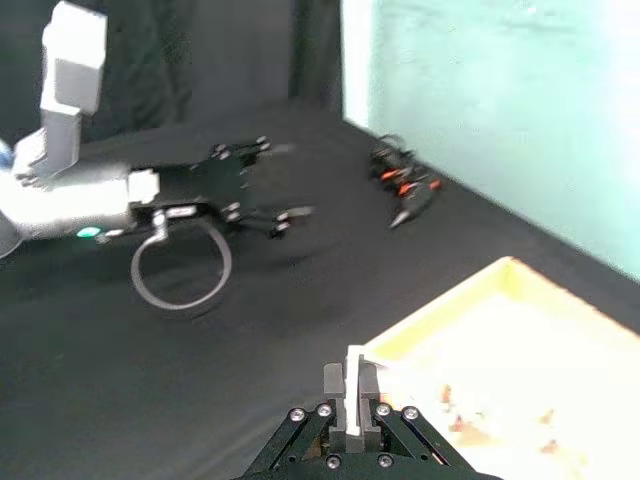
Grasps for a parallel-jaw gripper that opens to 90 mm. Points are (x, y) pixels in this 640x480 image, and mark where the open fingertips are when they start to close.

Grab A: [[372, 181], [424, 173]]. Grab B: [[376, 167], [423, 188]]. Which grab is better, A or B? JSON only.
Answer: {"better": "A", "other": "too_narrow"}

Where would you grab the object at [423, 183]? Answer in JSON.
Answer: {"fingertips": [[387, 190], [433, 173]]}

